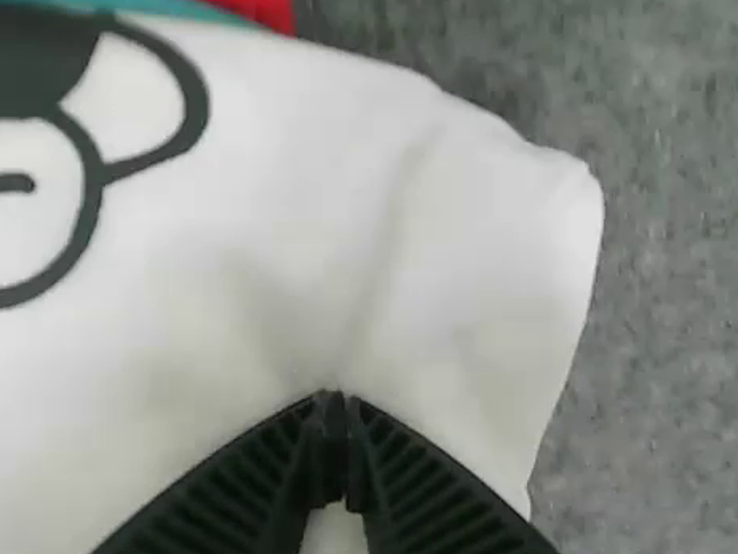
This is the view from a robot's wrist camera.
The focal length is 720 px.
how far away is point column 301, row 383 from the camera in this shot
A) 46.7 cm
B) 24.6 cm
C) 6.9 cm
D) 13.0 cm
D
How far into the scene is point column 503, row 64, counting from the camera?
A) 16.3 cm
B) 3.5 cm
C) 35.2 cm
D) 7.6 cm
A
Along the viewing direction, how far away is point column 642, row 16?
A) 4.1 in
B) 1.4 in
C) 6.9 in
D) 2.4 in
C
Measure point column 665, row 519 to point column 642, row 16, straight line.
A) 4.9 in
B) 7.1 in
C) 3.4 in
A
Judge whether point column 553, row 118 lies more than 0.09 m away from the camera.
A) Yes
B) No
A
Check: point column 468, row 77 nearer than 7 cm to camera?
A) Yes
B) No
B
